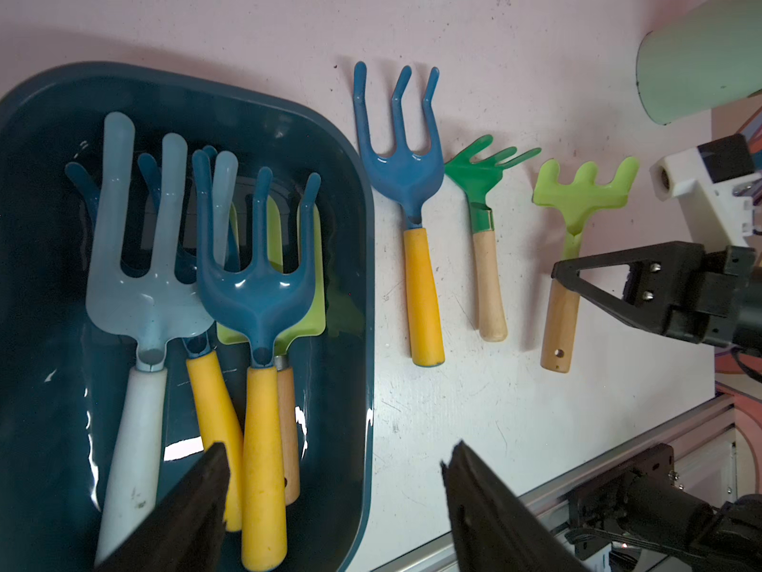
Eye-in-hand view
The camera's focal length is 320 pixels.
(1) In the direction the gripper is pointing, how far off is the wooden handle at (492, 322)?
Solution: Approximately 6.5 in
(2) In this picture, the dark teal storage box at (47, 370) is left of the gripper or right?
Solution: Left
(3) Align with the wooden handle at (492, 322): left or right?
Solution: Right
